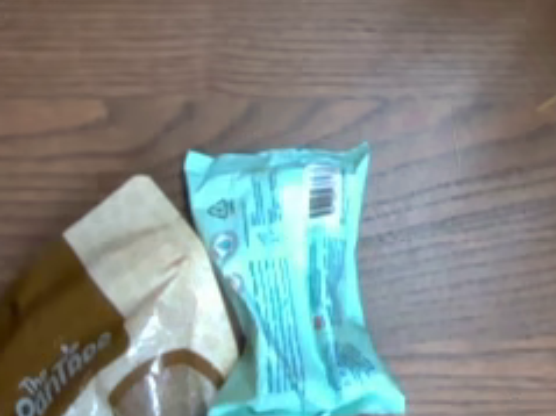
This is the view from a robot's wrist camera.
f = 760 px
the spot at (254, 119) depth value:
0.367 m
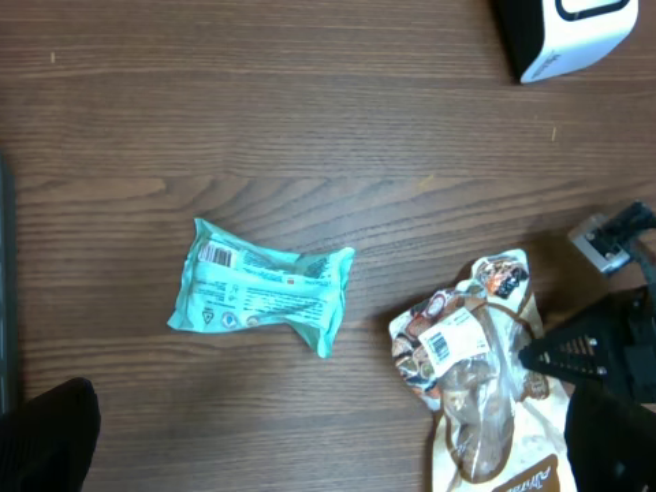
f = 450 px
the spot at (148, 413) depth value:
0.335 m
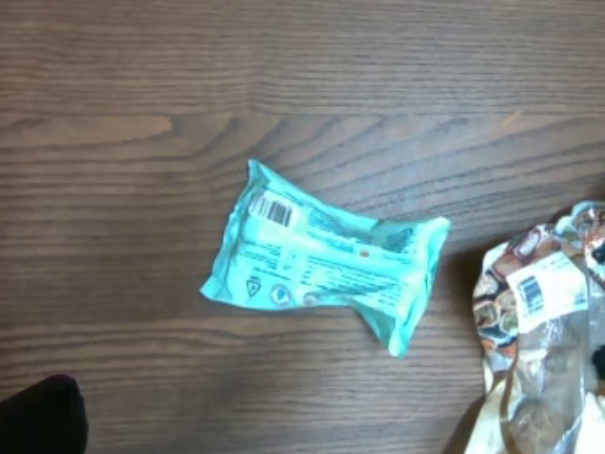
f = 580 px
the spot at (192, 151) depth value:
0.363 m
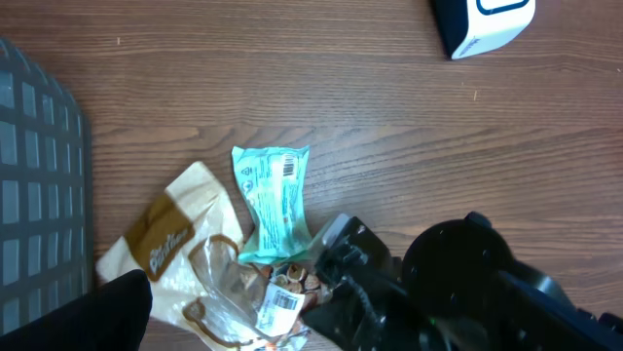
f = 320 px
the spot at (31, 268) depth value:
0.221 m
